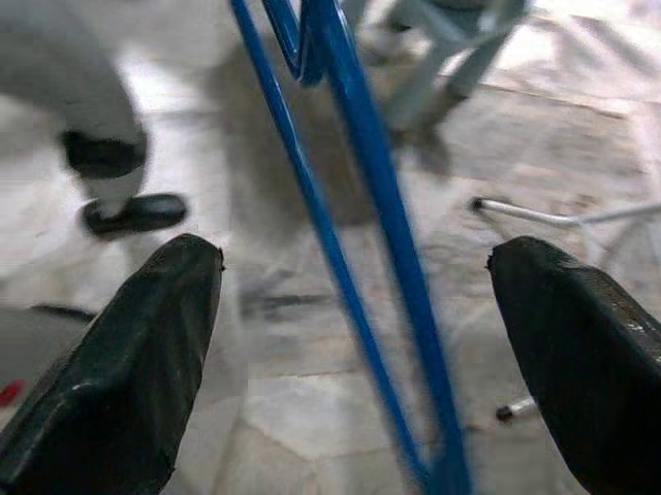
range to the point at (198, 170):
0.868 m
the point at (578, 281) depth from viewpoint:
0.072 m
the point at (615, 377) camera range:
0.061 m
